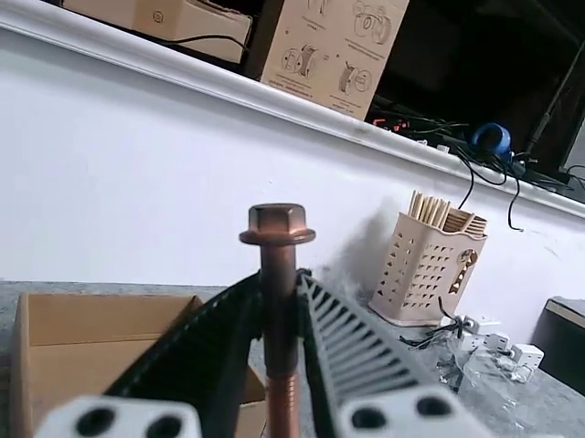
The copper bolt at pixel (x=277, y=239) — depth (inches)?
4.4 inches
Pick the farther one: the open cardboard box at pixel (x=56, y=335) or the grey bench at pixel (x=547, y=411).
the grey bench
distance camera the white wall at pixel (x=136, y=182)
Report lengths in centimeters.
45.3 centimeters
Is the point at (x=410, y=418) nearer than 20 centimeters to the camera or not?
yes
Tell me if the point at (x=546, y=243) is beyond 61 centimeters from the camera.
yes
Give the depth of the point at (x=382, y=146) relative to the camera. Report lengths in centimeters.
58.9 centimeters
